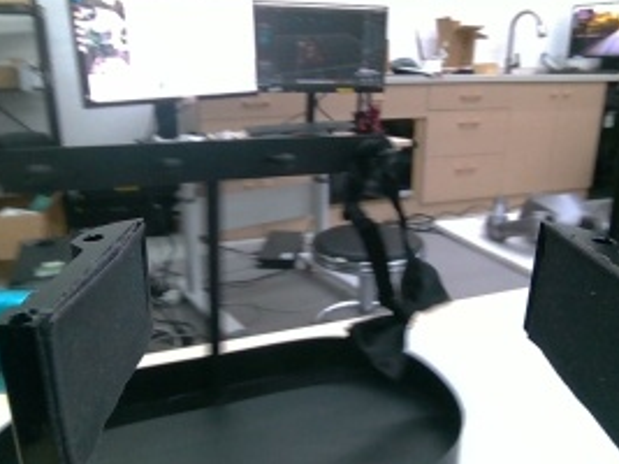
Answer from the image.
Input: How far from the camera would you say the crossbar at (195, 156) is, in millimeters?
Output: 302 millimeters
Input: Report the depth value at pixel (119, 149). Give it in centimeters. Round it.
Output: 29 centimeters
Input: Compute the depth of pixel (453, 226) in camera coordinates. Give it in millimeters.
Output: 2907 millimeters
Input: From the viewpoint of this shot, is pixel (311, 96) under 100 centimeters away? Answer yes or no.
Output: No
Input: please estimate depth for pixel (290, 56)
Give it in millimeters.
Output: 1877 millimeters
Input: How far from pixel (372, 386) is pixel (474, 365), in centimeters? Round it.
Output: 10 centimeters
